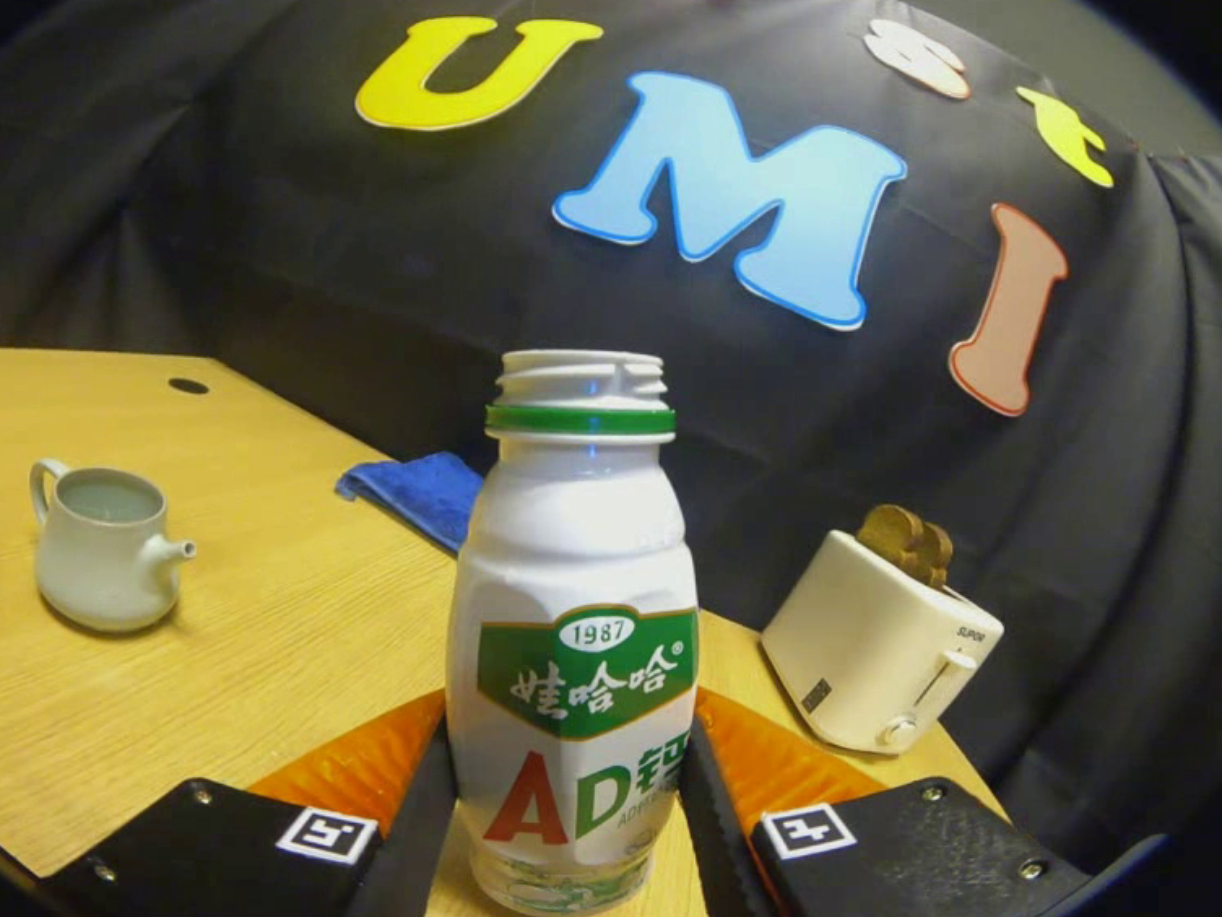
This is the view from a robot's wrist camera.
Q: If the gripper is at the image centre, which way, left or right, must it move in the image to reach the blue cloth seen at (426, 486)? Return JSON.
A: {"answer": "left"}
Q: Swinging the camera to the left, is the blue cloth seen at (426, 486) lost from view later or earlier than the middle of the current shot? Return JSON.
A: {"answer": "later"}
